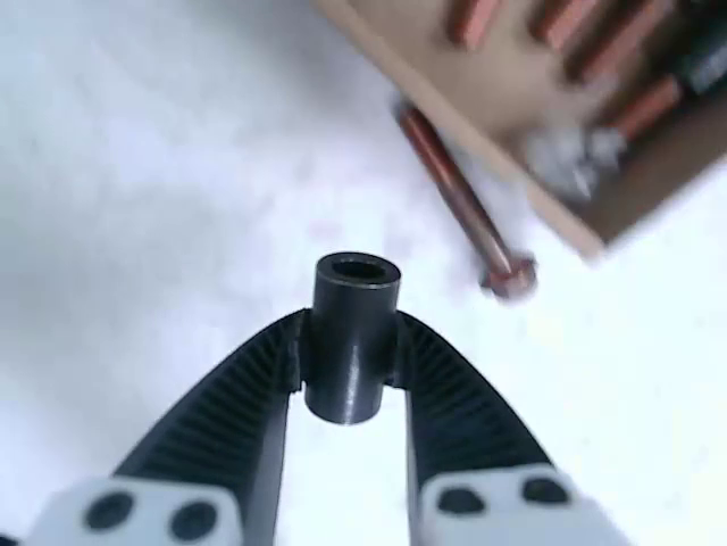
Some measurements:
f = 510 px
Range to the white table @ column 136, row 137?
approximately 164 millimetres
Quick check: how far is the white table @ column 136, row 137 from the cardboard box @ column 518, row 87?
approximately 121 millimetres
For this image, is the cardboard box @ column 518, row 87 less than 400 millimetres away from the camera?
yes
